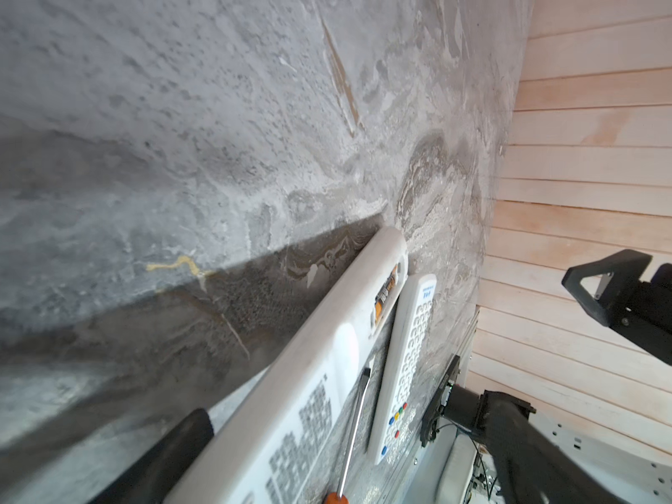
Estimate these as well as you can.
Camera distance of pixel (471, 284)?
Approx. 23.3 inches
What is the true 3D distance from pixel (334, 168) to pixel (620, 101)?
Approx. 27.4 inches
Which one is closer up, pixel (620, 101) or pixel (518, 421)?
Pixel (518, 421)
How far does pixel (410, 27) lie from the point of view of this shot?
Approx. 7.5 inches
